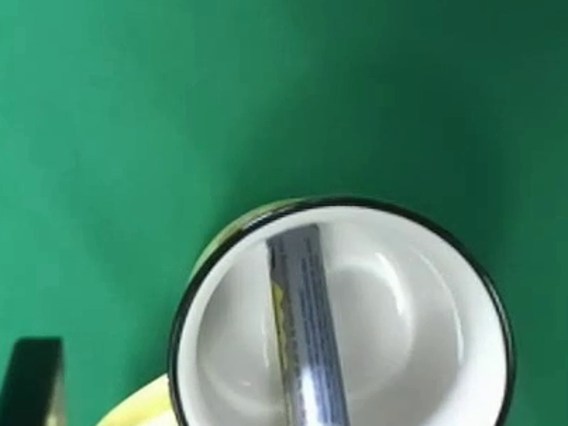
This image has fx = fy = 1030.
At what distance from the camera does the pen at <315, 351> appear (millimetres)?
About 304 mm.

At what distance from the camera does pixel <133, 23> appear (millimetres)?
About 358 mm.

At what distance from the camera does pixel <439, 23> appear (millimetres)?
About 371 mm.

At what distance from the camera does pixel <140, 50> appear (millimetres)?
About 359 mm.

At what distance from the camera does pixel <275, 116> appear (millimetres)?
About 367 mm.

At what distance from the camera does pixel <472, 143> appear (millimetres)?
About 376 mm.

